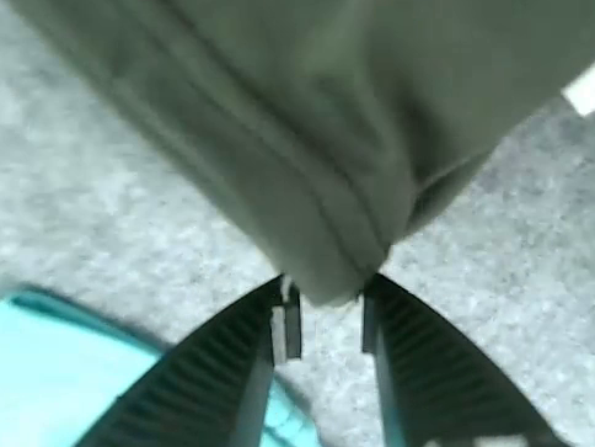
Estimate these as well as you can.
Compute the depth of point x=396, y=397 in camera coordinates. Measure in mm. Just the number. 91
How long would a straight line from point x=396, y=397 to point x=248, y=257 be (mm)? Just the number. 68
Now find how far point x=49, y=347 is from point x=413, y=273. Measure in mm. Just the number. 100
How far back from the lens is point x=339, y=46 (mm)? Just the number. 112
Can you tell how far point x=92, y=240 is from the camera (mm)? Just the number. 140
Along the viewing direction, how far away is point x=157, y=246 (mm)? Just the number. 144
